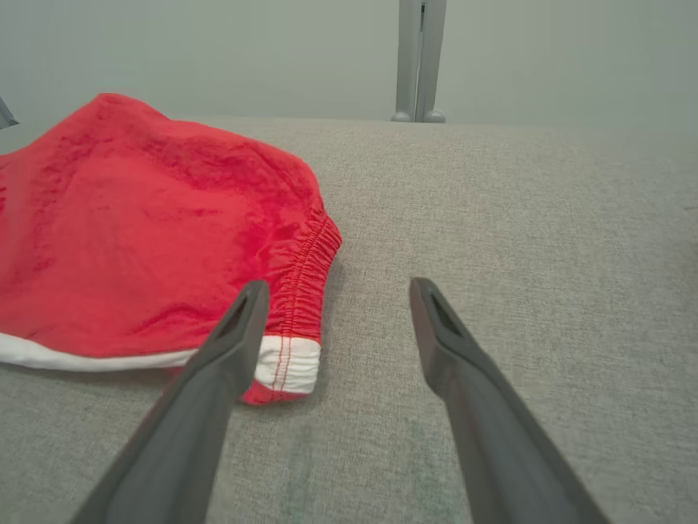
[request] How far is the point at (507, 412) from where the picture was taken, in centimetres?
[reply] 7.0 cm.
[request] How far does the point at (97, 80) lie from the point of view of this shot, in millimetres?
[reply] I'd say 686 mm.
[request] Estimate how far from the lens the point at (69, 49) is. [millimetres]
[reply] 648 mm or so.
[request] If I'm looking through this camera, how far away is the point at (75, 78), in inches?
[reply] Its depth is about 27.1 in.
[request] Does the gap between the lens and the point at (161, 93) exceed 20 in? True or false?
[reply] True
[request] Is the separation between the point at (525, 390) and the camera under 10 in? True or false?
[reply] True
